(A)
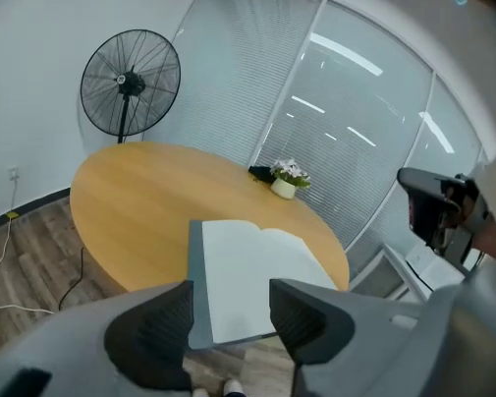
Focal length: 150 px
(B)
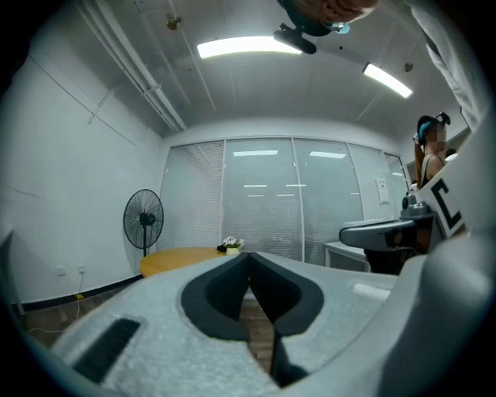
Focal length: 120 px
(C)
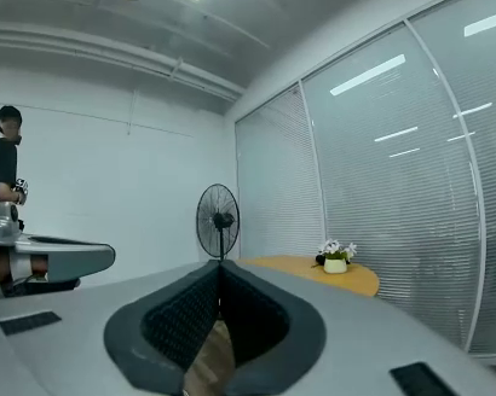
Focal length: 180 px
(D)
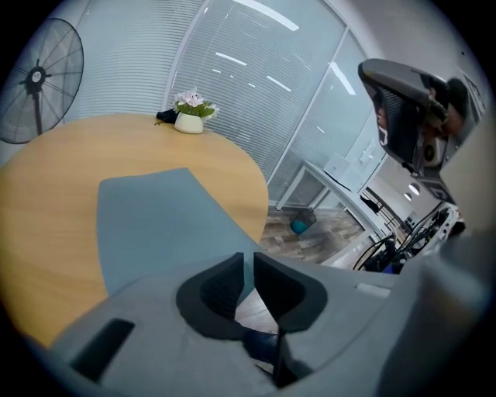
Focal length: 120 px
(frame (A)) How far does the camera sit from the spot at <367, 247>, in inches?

45.2 in

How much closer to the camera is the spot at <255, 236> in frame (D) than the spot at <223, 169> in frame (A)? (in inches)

20.8 in

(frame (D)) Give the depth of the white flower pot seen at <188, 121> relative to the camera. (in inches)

15.9 in

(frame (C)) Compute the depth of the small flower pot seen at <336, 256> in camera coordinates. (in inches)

39.8 in

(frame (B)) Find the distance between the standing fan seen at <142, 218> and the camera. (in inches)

47.2 in

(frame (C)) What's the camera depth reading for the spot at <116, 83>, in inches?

63.4 in

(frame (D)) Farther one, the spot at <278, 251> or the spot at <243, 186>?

the spot at <278, 251>

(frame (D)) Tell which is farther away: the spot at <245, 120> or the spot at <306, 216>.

the spot at <306, 216>

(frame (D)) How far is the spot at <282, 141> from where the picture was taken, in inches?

41.6 in

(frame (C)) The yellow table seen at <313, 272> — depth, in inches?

41.6 in

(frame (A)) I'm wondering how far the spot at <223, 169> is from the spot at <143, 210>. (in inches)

19.8 in

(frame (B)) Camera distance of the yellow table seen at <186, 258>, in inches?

33.2 in

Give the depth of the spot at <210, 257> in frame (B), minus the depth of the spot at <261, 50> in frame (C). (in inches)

-40.9 in

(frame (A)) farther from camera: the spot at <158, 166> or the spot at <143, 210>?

the spot at <158, 166>

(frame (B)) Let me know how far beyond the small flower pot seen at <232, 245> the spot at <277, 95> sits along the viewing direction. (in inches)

37.9 in

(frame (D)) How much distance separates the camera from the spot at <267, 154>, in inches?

43.4 in

